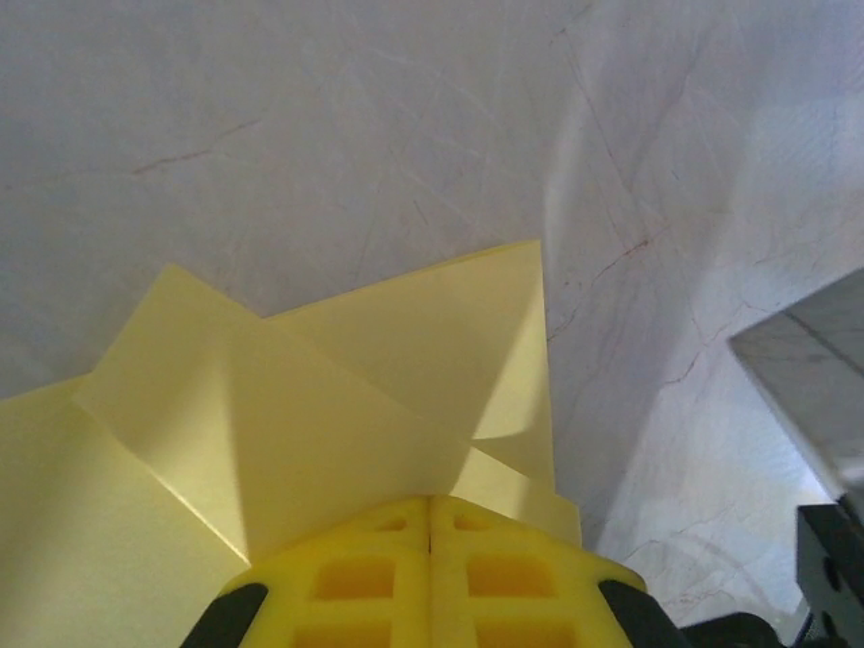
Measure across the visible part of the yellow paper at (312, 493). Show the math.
True size ~ 2.6 cm
Endpoints: (278, 550), (375, 389)
Size in the image = sqrt((375 - 278)**2 + (550 - 389)**2) = 188 px
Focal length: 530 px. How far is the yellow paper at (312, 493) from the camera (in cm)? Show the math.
Distance from the camera = focal length * true size / size in the image = 530 * 2.6 / 188 = 7.3 cm
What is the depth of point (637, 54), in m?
0.123
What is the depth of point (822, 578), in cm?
10.9
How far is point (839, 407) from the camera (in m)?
0.059
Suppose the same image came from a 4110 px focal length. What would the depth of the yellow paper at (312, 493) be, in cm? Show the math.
Distance from the camera = focal length * true size / size in the image = 4110 * 2.6 / 188 = 56.8 cm
